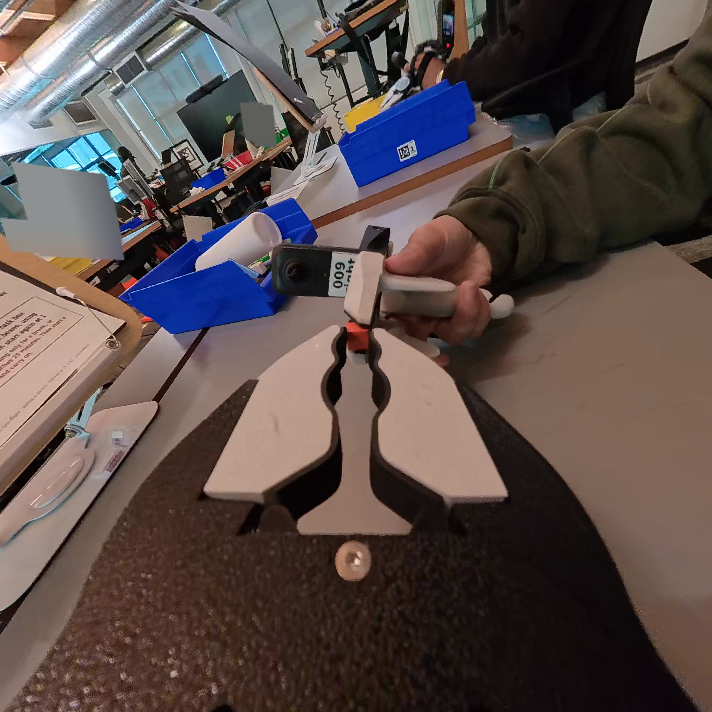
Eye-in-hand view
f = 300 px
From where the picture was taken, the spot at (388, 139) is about 663 mm away.
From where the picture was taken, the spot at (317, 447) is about 73 mm away.
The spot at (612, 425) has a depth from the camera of 177 mm.
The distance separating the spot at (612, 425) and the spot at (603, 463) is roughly 26 mm.
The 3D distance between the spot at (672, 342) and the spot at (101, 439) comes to 594 mm.
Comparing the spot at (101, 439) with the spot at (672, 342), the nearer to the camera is the spot at (672, 342).
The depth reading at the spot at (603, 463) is 166 mm.
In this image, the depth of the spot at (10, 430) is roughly 246 mm.
